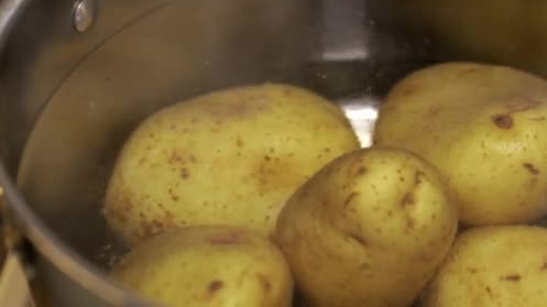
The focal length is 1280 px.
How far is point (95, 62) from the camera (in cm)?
51.1
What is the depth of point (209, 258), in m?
0.405
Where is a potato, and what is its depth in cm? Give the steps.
Position in the image: (223, 159)
Opposite edges: (105, 203), (345, 117)
Size in the image = sqrt((345 - 105)^2 + (203 - 117)^2) = 255 px
Physical size ≈ 9.0 cm
Depth = focal length * physical size / size in the image = 1280 * 9.0 / 255 = 45.2 cm
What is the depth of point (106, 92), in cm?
51.6
